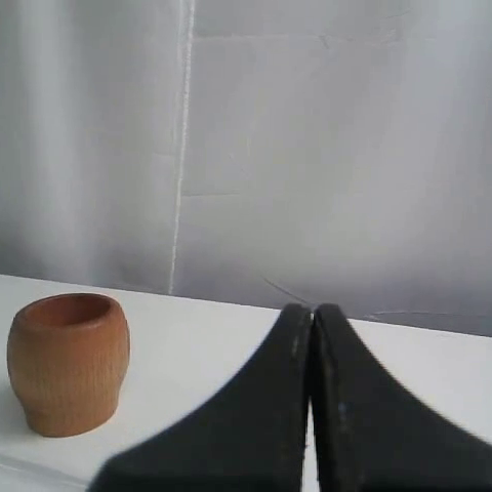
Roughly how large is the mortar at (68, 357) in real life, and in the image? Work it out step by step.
Physical span ≈ 13.3 cm
Endpoints: (68, 294), (68, 436)
Span in the image = 436 − 294 = 142 px
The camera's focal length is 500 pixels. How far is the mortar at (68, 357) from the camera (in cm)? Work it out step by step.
Depth = focal length × physical span / span in the image = 500 × 13.3 / 142 = 46.8 cm
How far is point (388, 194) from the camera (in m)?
0.801
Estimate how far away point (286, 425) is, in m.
0.066
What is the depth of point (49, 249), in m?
0.903
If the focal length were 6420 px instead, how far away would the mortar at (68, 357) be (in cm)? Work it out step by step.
Depth = focal length × physical span / span in the image = 6420 × 13.3 / 142 = 601.3 cm
